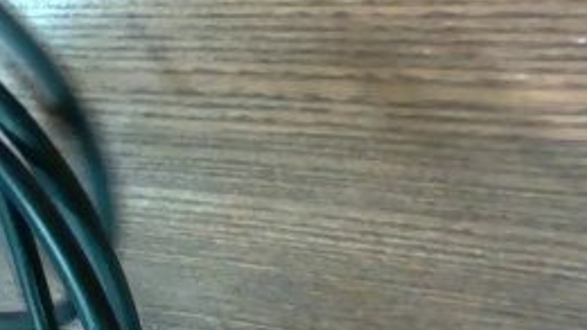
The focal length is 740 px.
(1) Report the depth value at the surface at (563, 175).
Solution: 166 mm.
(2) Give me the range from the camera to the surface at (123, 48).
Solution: 180 mm.
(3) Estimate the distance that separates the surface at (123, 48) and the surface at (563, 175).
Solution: 103 mm.
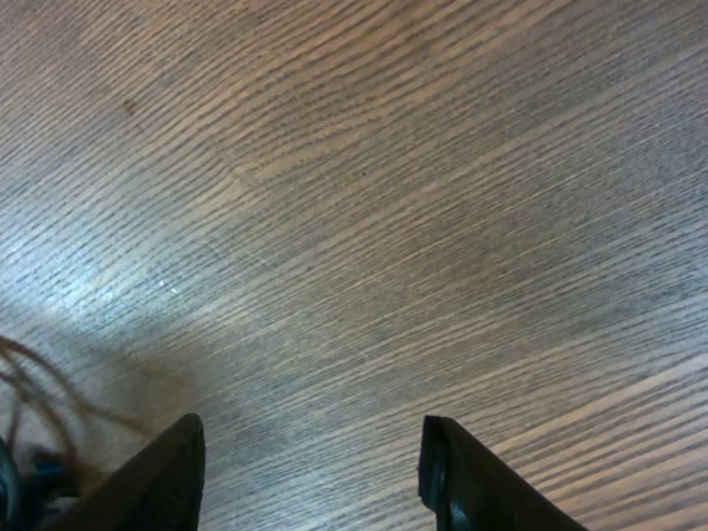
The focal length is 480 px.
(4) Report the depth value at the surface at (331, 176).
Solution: 162 mm.
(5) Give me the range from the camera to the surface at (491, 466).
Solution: 73 mm.
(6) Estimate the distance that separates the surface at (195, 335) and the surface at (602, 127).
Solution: 155 mm.
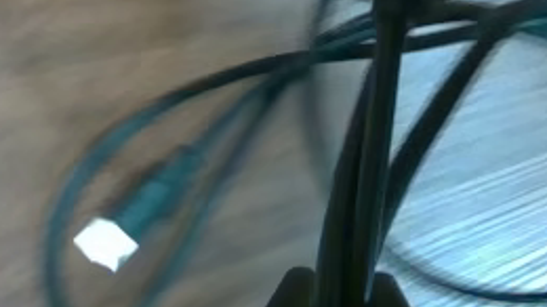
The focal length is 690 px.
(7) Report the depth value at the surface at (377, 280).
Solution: 90 mm.
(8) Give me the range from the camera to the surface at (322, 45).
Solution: 204 mm.
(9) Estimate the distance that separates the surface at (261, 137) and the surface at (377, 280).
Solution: 111 mm.
